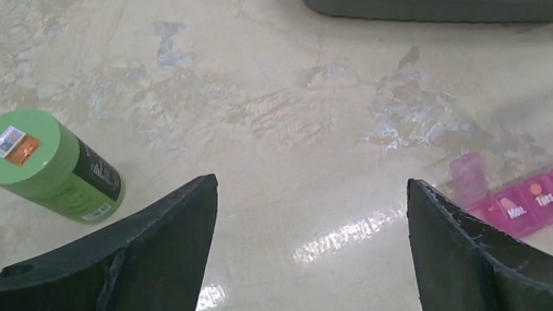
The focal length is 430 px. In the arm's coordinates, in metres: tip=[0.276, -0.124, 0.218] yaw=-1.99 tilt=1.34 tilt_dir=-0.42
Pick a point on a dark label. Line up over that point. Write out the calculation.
Dark label: pixel (93, 167)
Where the gripper would land: (314, 273)
Offset right in the image ≈ -0.156 m
Offset up in the image ≈ 0.060 m
Image right, in the arm's axes = (cos(yaw), sin(yaw)) = (cos(-1.99), sin(-1.99)) = (-0.407, -0.913)
Image up, in the arm's axes = (-sin(yaw), cos(yaw)) = (0.913, -0.407)
Move = offset right × image right + offset up × image up = -0.156 × (-0.407, -0.913) + 0.060 × (0.913, -0.407) = (0.118, 0.118) m
New position = tip + move = (0.276, -0.124) + (0.118, 0.118) = (0.394, -0.006) m
Distance to move = √(0.118² + 0.118²) = 0.167 m
Already lined up (within 0.02 m)? 0.167 ≥ 0.02, so no
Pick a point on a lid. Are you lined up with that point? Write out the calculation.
Lid: pixel (20, 142)
Where the gripper would land: (314, 273)
Offset right in the image ≈ -0.178 m
Offset up in the image ≈ 0.059 m
Image right, in the arm's axes = (cos(yaw), sin(yaw)) = (cos(-1.99), sin(-1.99)) = (-0.407, -0.913)
Image up, in the arm's axes = (-sin(yaw), cos(yaw)) = (0.913, -0.407)
Move = offset right × image right + offset up × image up = -0.178 × (-0.407, -0.913) + 0.059 × (0.913, -0.407) = (0.126, 0.139) m
New position = tip + move = (0.276, -0.124) + (0.126, 0.139) = (0.402, 0.015) m
Distance to move = √(0.126² + 0.139²) = 0.188 m
Lined up (within 0.02 m)? 0.188 ≥ 0.02, so no
